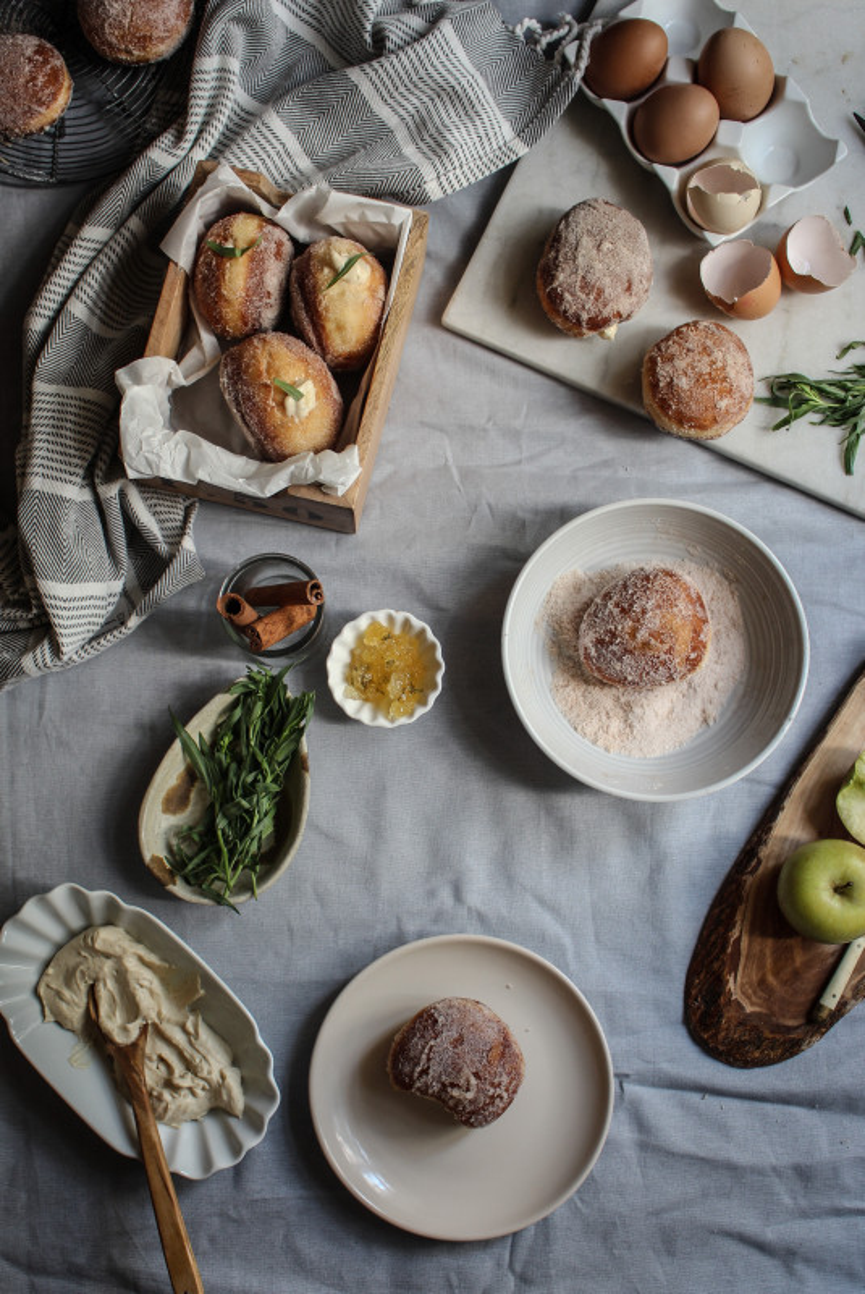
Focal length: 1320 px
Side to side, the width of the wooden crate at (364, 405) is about 15.2 cm.
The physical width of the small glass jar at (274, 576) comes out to 7.3 cm.
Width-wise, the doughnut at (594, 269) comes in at 7.0 cm.
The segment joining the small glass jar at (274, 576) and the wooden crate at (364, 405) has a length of 13.3 cm.
